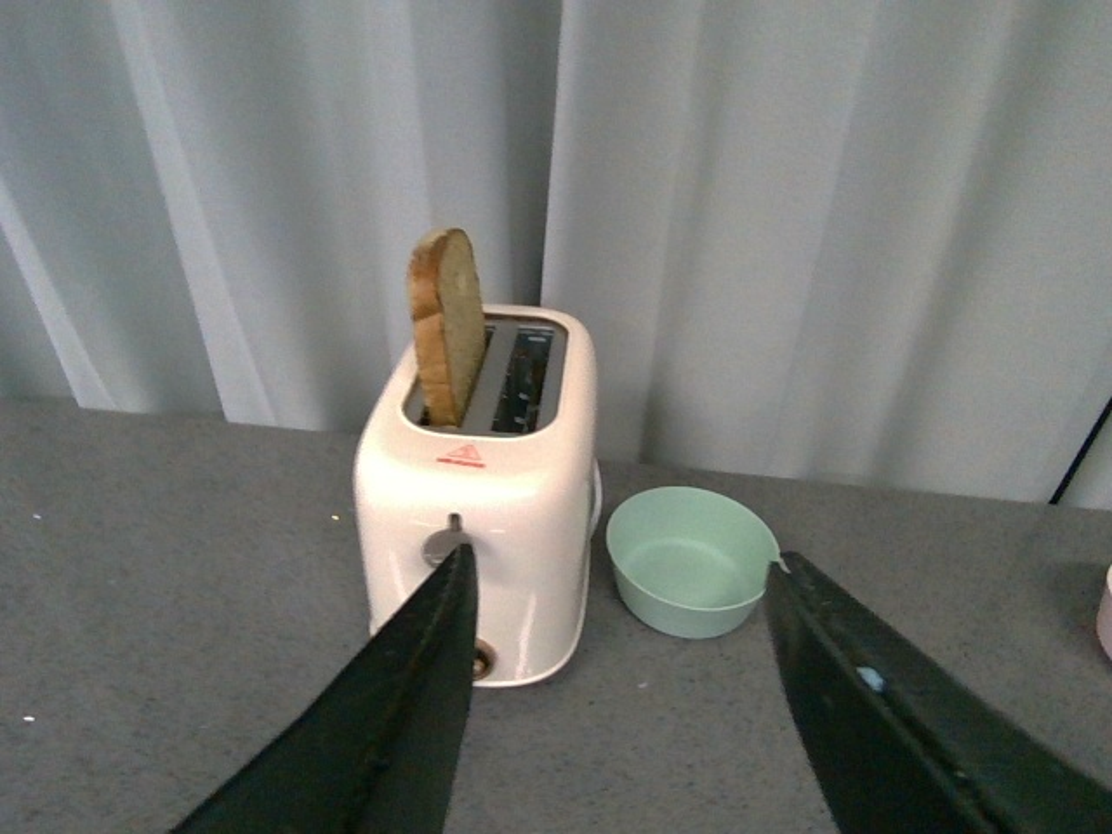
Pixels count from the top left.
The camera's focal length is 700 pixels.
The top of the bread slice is 24.6 centimeters above the table.
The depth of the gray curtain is 50.4 centimeters.
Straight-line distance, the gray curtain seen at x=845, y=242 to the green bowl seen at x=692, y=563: 26.4 centimeters.
